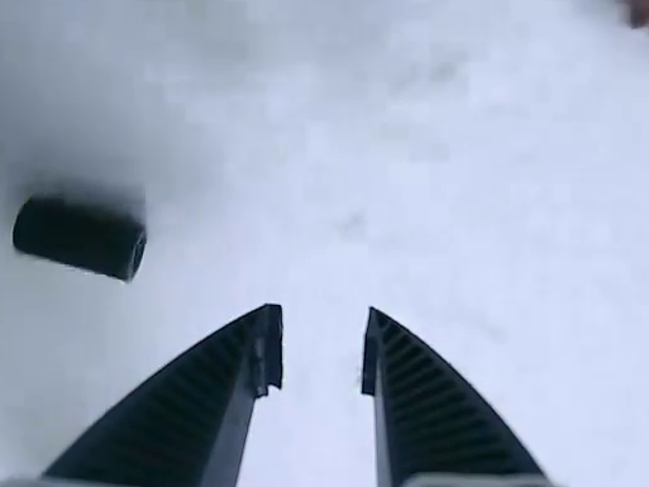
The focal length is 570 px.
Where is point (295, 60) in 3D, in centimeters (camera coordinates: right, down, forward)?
(-0.8, -4.8, 15.0)

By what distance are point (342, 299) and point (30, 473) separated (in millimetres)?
155

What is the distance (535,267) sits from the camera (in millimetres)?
176

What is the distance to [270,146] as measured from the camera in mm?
161

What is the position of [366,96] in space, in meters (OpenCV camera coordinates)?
(0.011, -0.040, 0.154)

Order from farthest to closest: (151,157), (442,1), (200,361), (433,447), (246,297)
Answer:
(246,297) → (151,157) → (442,1) → (200,361) → (433,447)

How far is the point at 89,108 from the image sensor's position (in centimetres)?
15.8

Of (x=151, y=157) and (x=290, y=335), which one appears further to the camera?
(x=290, y=335)

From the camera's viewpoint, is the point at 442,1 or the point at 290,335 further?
the point at 290,335

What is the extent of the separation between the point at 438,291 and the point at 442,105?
5.9 centimetres

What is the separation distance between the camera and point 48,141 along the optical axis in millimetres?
163

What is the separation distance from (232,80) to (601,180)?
107 millimetres

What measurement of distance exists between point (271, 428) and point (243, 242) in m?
0.079

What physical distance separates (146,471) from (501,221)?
0.404 feet

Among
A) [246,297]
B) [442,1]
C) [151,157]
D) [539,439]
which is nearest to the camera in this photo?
[442,1]

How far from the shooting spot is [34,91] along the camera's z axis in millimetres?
157

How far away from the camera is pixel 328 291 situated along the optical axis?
0.602 feet

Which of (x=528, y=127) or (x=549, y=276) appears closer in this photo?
(x=528, y=127)

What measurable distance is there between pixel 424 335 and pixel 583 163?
7.2cm

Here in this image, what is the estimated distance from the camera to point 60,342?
19.9cm

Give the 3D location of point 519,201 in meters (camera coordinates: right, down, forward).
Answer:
(0.056, -0.012, 0.166)

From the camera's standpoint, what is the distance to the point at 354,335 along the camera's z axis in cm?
19.2

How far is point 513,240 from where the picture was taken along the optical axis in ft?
0.565
